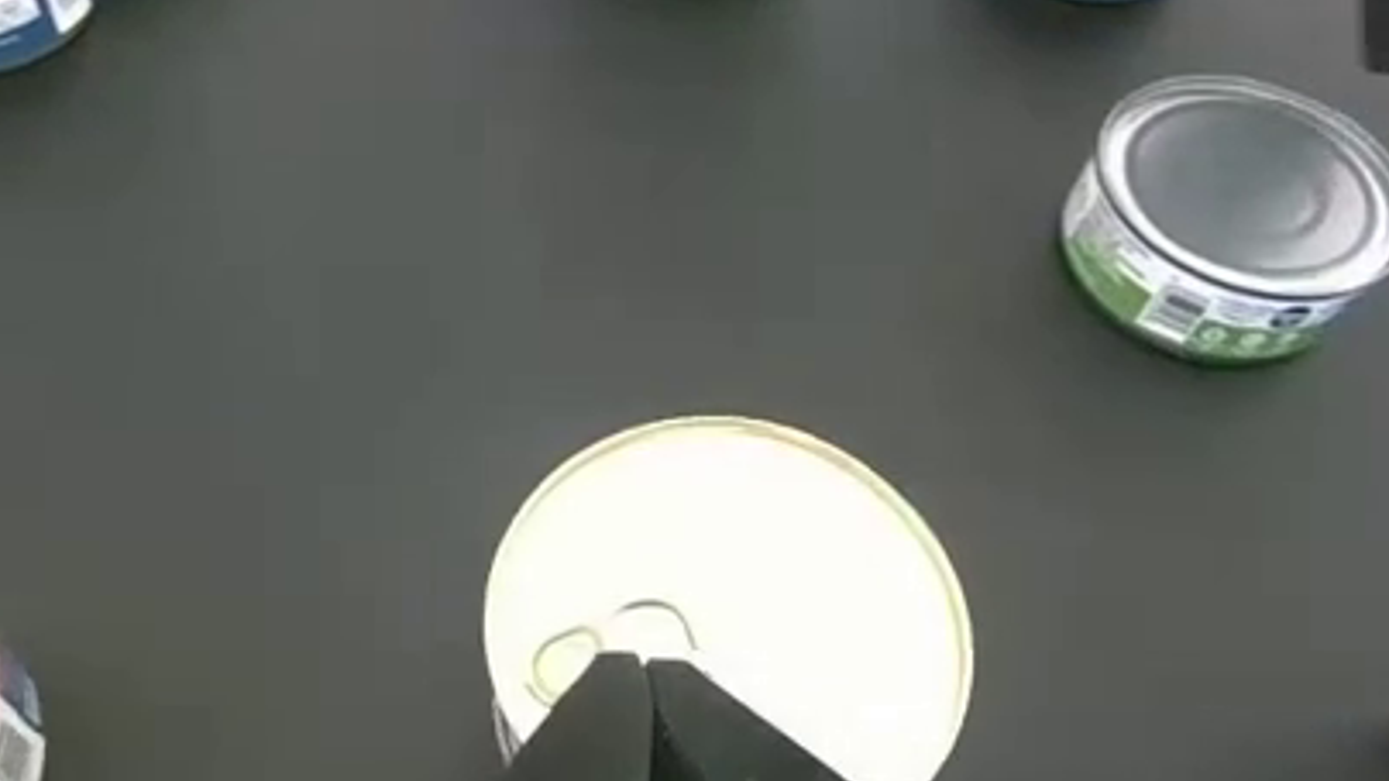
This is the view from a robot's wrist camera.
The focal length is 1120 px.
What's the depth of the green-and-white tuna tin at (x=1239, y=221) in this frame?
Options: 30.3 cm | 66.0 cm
30.3 cm
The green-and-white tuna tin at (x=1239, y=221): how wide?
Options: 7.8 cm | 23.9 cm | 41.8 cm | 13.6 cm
7.8 cm
